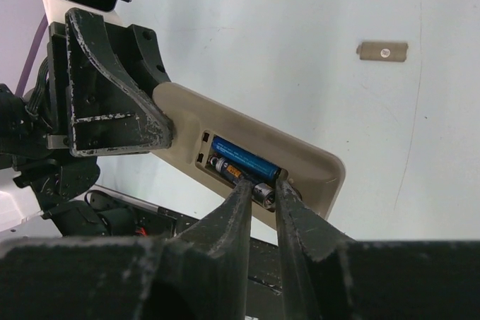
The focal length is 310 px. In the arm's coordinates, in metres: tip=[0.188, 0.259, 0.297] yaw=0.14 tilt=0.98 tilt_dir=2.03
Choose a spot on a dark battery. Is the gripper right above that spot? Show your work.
Dark battery: pixel (263, 193)
Spot straight below the gripper: (266, 186)
Error right in the picture ≈ -0.002 m
Error up in the picture ≈ -0.004 m
Picture right, in the arm's axes = (cos(yaw), sin(yaw)) = (cos(0.14), sin(0.14)) = (0.990, 0.140)
Picture up, in the arm's axes = (-sin(yaw), cos(yaw)) = (-0.140, 0.990)
Move = error right · picture right + error up · picture up = -0.002 · (0.990, 0.140) + (-0.004) · (-0.140, 0.990) = (-0.001, -0.004) m
Target = tip + move = (0.188, 0.259) + (-0.001, -0.004) = (0.187, 0.255) m
Length of the move = √((-0.001)² + (-0.004)²) = 0.004 m
Lined up (within 0.02 m)? 0.004 < 0.02, so yes
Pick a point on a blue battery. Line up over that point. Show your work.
Blue battery: pixel (252, 164)
Spot straight below the gripper: (266, 186)
Error right in the picture ≈ -0.008 m
Error up in the picture ≈ 0.011 m
Picture right, in the arm's axes = (cos(yaw), sin(yaw)) = (cos(0.14), sin(0.14)) = (0.990, 0.140)
Picture up, in the arm's axes = (-sin(yaw), cos(yaw)) = (-0.140, 0.990)
Move = error right · picture right + error up · picture up = -0.008 · (0.990, 0.140) + 0.011 · (-0.140, 0.990) = (-0.009, 0.010) m
Target = tip + move = (0.188, 0.259) + (-0.009, 0.010) = (0.179, 0.269) m
Length of the move = √((-0.009)² + 0.010²) = 0.013 m
Already lined up (within 0.02 m)? 0.013 < 0.02, so yes
